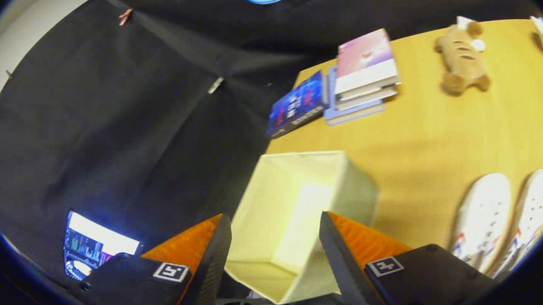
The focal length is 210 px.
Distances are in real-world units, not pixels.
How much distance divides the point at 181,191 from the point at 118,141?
418 millimetres

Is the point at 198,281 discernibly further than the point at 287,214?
No

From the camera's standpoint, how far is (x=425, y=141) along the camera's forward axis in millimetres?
349

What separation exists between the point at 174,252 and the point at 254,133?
113.0cm

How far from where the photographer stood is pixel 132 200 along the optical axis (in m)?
0.823

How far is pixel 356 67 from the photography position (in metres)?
0.471

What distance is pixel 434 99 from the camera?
0.363 metres

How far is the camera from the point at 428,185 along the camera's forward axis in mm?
306

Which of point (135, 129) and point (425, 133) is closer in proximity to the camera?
point (425, 133)

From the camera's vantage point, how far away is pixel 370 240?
103 mm

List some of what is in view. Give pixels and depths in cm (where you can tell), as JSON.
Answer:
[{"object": "table", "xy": [435, 150], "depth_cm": 32.3}, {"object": "shoes", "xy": [502, 220]}, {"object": "box", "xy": [301, 220], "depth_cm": 47.2}]

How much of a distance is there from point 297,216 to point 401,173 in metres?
0.263

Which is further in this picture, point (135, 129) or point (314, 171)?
point (135, 129)

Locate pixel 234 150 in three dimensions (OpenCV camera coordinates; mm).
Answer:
(-203, -8, 1131)

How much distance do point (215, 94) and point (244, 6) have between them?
22.91 inches

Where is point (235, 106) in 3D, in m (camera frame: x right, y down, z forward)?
(-0.208, -0.297, 1.161)

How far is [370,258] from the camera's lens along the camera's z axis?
0.084 metres

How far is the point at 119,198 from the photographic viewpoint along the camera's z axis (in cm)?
78.6
